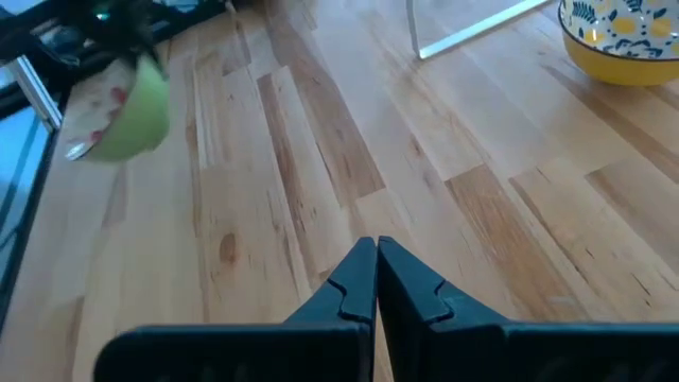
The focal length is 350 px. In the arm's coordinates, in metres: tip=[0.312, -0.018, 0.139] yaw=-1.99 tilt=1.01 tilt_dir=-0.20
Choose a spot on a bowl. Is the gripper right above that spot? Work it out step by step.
Bowl: at (621, 32)
Going straight down, the gripper lands at: (435, 344)
Gap right in the image ≈ 0.194 m
Gap up in the image ≈ 0.235 m
Image right, in the arm's axes = (cos(yaw), sin(yaw)) = (cos(-1.99), sin(-1.99)) = (-0.407, -0.913)
Image up, in the arm's axes = (-sin(yaw), cos(yaw)) = (0.913, -0.407)
Move = gap right · image right + gap up · image up = 0.194 · (-0.407, -0.913) + 0.235 · (0.913, -0.407) = (0.136, -0.273) m
Goal = tip + move = (0.312, -0.018) + (0.136, -0.273) = (0.448, -0.291) m
Distance to move = √(0.136² + (-0.273)²) = 0.305 m
Lined up (within 0.02 m)? 0.305 ≥ 0.02, so no
